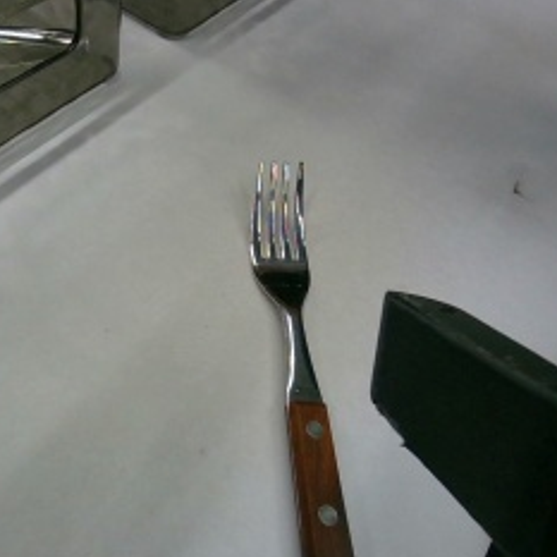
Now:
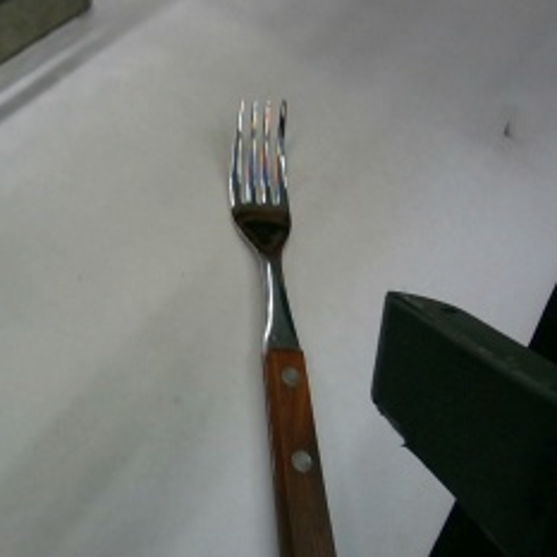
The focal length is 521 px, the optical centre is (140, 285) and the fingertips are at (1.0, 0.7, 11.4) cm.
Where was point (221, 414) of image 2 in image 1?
[245, 466]
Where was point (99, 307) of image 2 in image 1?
[125, 358]
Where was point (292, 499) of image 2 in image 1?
[320, 555]
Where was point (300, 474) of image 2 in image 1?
[326, 528]
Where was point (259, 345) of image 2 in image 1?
[282, 398]
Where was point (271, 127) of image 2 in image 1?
[289, 187]
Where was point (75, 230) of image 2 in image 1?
[102, 284]
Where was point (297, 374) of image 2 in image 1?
[321, 427]
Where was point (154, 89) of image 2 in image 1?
[177, 150]
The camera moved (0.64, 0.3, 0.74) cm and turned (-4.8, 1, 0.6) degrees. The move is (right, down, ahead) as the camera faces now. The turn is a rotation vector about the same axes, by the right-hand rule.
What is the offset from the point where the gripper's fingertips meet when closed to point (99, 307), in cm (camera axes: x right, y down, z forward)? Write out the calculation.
Match in image 1: (125, 358)
Lens distortion: small
Without the rotation = (125, 358) rotated by (4.8, -1, -0.6) degrees = (117, 314)
Disparity in x = 117 − 99 = 18 px
Pixels from centre = 117 − 140 = -23 px
Depth = (focal length × move right − pixels from centre × move ahead) ÷ disparity = (521 × 0.64 − (-23) × 0.74) ÷ 18 = (333.44 − (-17.02)) ÷ 18 = 350.46 ÷ 18 = 19.5 cm
Right of the camera = (x − centre x) × depth ÷ focal length = (99 − 140) × 19.5 ÷ 521 = -1.5 cm
Down from the camera = (y − centre y) × depth ÷ focal length = (307 − 285) × 19.5 ÷ 521 = 0.8 cm
Offset = (right, down, depth) − fingertips = (-1.5, 0.8, 19.5) − (1.0, 0.7, 11.4) = (-2.5, 0.1, 8.1) cm
Between the fingers? no
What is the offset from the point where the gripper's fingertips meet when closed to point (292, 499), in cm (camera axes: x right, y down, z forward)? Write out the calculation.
Match in image 1: (320, 555)
Lens distortion: small
Without the rotation = (320, 555) rotated by (4.8, -1, -0.6) degrees = (306, 499)
Disparity in x = 306 − 292 = 14 px
Pixels from centre = 306 − 140 = 166 px
Depth = (focal length × move right − pixels from centre × move ahead) ÷ disparity = (521 × 0.64 − 166 × 0.74) ÷ 14 = (333.44 − 122.84) ÷ 14 = 210.6 ÷ 14 = 15.0 cm
Right of the camera = (x − centre x) × depth ÷ focal length = (292 − 140) × 15.0 ÷ 521 = 4.4 cm
Down from the camera = (y − centre y) × depth ÷ focal length = (499 − 285) × 15.0 ÷ 521 = 6.2 cm
Offset = (right, down, depth) − fingertips = (4.4, 6.2, 15.0) − (1.0, 0.7, 11.4) = (3.4, 5.5, 3.6) cm
Between the fingers? no
